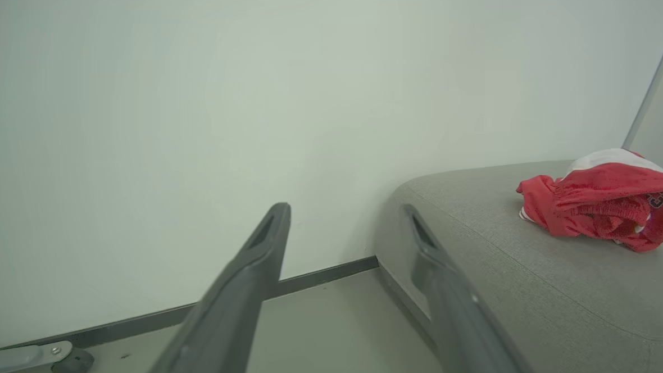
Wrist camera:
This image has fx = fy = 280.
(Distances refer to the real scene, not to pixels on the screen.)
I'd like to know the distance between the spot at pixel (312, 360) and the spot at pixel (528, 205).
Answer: 21.3 inches.
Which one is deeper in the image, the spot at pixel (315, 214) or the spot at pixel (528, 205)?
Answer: The spot at pixel (315, 214).
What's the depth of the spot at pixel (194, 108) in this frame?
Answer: 19.0 inches.
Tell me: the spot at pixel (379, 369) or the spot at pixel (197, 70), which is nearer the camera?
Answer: The spot at pixel (197, 70).
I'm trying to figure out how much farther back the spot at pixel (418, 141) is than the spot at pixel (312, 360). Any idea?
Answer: 5.8 inches.
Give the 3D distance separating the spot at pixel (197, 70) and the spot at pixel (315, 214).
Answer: 15.3 inches.
